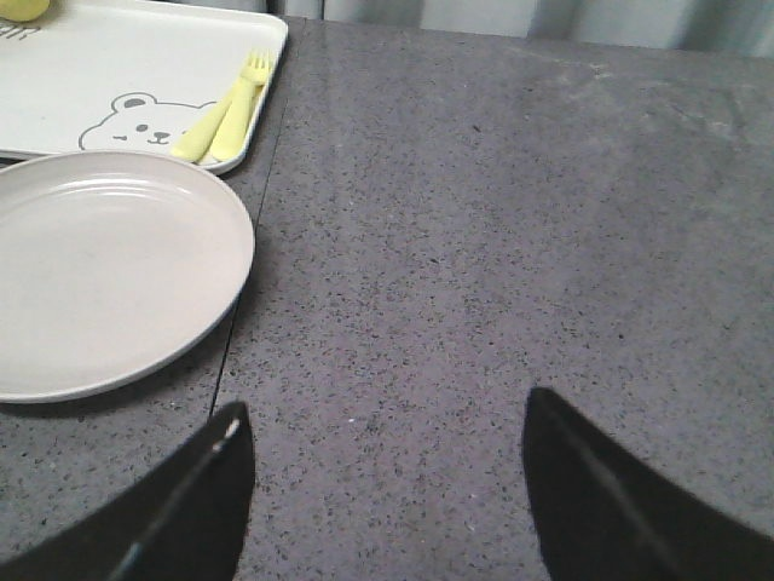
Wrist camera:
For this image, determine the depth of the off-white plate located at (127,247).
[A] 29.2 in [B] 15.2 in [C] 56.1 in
[B]
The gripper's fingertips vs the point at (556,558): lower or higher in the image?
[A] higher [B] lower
[A]
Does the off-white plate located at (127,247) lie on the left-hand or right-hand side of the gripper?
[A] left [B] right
[A]
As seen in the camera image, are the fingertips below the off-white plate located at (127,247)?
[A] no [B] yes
[B]
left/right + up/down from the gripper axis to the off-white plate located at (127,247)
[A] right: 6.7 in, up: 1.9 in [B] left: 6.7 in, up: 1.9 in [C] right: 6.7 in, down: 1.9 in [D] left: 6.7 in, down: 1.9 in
[D]
